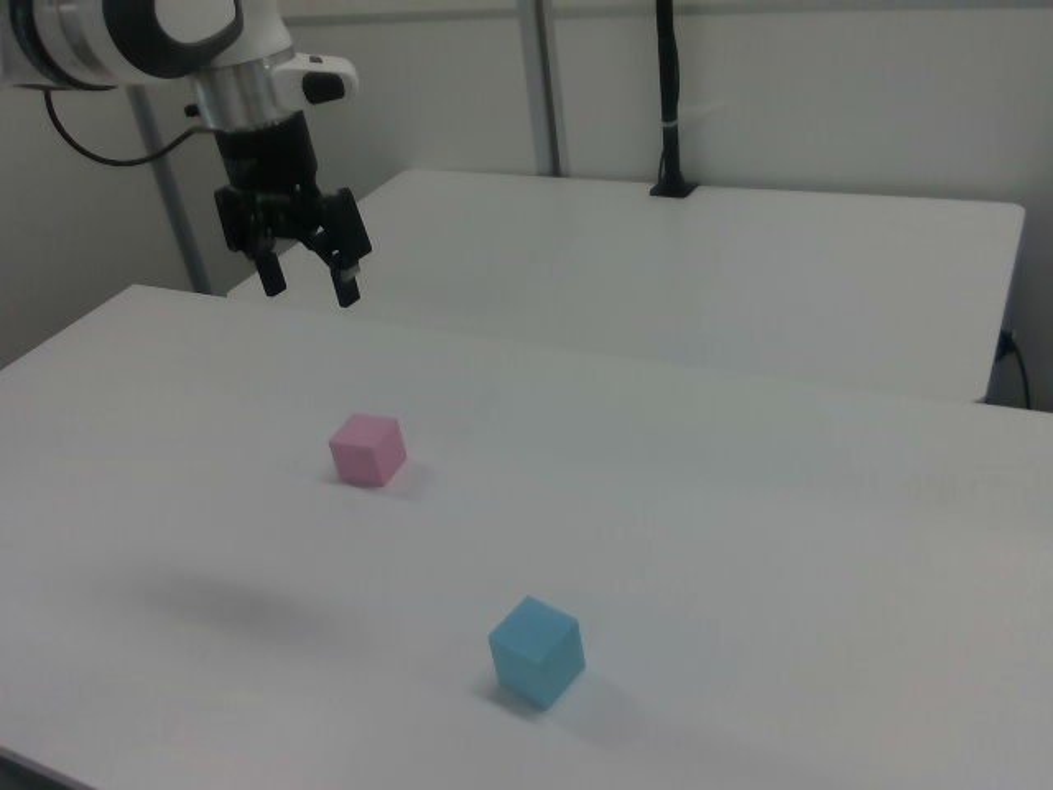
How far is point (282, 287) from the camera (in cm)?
93.8
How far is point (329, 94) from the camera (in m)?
0.80
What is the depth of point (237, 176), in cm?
82.5
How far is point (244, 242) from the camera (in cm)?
91.4
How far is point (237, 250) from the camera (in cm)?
91.6
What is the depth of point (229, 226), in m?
0.90
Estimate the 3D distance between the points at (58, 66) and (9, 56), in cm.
3.6
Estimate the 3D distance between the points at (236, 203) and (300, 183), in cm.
9.5
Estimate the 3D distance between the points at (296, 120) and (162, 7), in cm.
16.8
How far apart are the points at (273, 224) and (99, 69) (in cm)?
20.3
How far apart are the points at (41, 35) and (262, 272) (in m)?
0.28
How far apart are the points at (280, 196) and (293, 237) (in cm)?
3.8
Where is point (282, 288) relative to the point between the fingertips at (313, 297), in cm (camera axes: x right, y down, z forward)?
-3.5, -1.0, 2.4
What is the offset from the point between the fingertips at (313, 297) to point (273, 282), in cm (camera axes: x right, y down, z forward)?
-4.0, -1.5, 1.5
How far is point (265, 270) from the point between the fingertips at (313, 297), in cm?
5.1
